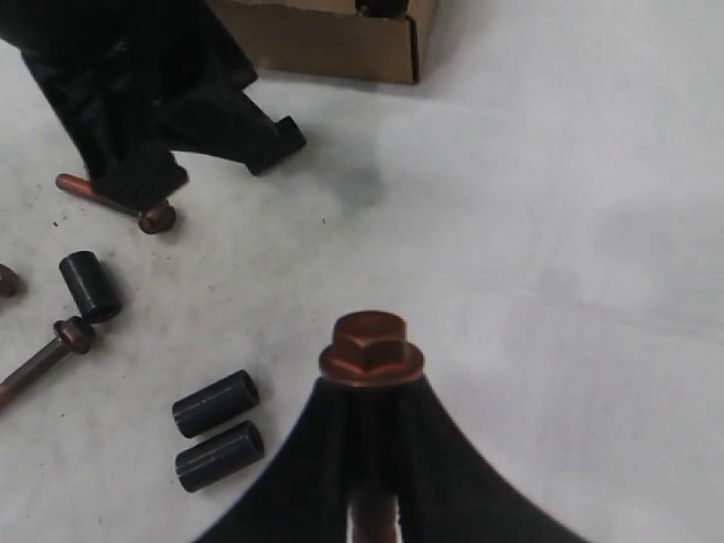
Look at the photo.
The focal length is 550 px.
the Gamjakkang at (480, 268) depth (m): no Gamjakkang in this image
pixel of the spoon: not found
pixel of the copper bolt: (371, 348)
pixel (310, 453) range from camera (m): 0.086
